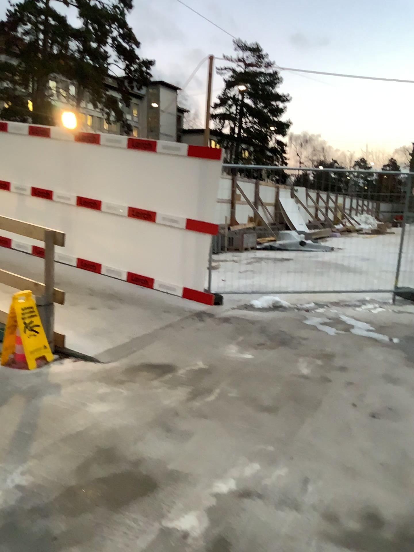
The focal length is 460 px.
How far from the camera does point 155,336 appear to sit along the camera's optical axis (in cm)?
486

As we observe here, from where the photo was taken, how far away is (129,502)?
2.23 m

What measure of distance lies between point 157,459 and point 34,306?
233cm

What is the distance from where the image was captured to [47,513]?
2115 millimetres

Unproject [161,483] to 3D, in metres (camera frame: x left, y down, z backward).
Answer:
(0.23, 1.11, -2.39)

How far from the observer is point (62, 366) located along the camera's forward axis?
391cm

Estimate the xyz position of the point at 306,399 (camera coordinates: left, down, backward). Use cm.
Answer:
(-77, 99, -353)

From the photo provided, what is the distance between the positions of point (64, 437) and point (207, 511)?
3.44ft

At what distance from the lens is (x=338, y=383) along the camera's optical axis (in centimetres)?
386

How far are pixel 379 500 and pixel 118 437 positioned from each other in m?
1.51

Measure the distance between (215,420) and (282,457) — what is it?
1.86ft

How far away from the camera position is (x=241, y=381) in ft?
12.5

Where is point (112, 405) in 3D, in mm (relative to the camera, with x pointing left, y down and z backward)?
(665, 959, -3242)

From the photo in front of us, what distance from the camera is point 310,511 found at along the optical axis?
2248mm

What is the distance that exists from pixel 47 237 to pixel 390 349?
3.62 m

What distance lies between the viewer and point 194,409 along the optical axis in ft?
10.7

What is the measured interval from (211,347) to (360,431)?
1877 mm

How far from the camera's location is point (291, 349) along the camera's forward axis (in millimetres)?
4715
